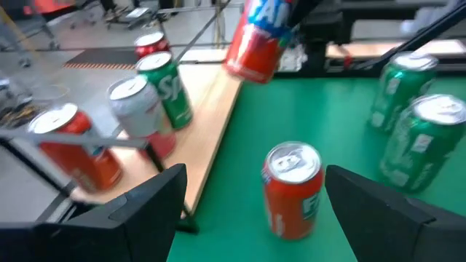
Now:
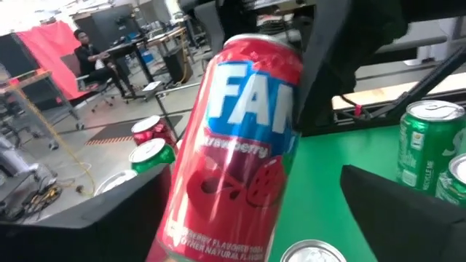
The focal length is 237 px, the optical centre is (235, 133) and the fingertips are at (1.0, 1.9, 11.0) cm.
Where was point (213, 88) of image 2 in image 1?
[253, 1]
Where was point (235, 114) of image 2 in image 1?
[259, 16]
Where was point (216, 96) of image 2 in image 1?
[253, 6]
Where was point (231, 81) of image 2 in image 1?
out of view
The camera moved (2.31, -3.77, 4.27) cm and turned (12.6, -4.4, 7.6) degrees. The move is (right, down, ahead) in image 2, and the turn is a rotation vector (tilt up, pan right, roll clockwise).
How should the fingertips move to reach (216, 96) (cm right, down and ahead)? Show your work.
In image 1: (253, 6)
Lens distortion: small
With the camera's turn undone = (253, 6) rotated by (-12.6, 4.4, -7.6) degrees = (257, 64)
Shift in x = 257 − 216 = 41 px
Pixels from centre = 257 − 235 = 22 px
Depth = (focal length × move right − pixels from centre × move ahead) / shift = (237 × 2.31 − 22 × 4.27) / 41 = (547.47 − 93.94) / 41 = 453.53 / 41 = 11.1 cm
Right of the camera = (x − centre x) × depth / focal length = (216 − 235) × 11.1 / 237 = -0.9 cm
Down from the camera = (y − centre y) × depth / focal length = (96 − 133) × 11.1 / 237 = -1.7 cm
Offset = (right, down, depth) − fingertips = (-0.9, -1.7, 11.1) − (1.0, 1.9, 11.0) = (-1.9, -3.6, 0.1) cm
Between the fingers? no
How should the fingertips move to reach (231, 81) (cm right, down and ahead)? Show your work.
In image 1: out of view, so can't triangulate
Depth by eye ≈ 11.6 cm
Right of the camera = (x − centre x) × depth / focal length = (231 − 235) × 11.6 / 237 = -0.2 cm
Down from the camera = (y − centre y) × depth / focal length = (81 − 133) × 11.6 / 237 = -2.5 cm
Offset = (right, down, depth) − fingertips = (-0.2, -2.5, 11.6) − (1.0, 1.9, 11.0) = (-1.2, -4.4, 0.6) cm
Between the fingers? no
